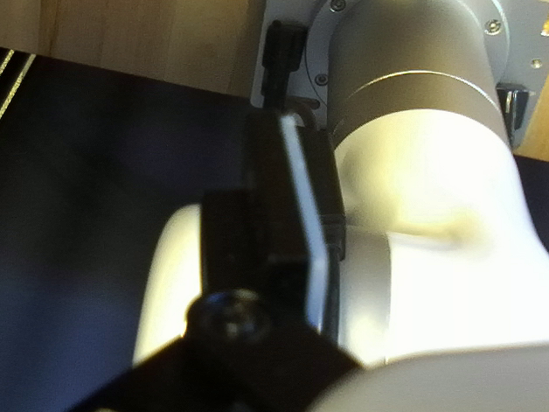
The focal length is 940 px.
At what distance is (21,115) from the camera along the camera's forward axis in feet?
3.070

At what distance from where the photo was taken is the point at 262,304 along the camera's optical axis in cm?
10.6

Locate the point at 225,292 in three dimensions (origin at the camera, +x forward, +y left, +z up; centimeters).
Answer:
(10.9, 0.6, -1.0)

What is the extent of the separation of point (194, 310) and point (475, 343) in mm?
261

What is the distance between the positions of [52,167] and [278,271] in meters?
0.823

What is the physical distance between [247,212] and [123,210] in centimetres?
77.4

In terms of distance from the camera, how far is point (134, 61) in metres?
0.618

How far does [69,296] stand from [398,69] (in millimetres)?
432

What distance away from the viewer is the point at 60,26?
1.983 ft

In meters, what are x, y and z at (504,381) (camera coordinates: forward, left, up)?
(0.079, -0.019, -0.014)

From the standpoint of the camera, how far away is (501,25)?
1.813 feet

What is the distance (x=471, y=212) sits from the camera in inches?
15.33

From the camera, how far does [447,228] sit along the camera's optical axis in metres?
0.382

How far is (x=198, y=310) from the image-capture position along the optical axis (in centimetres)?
10.5

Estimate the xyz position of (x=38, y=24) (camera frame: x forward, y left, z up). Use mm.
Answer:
(604, 158, 122)

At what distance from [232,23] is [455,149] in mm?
225

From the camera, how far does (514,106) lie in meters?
0.612

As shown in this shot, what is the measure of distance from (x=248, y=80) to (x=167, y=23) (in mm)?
67
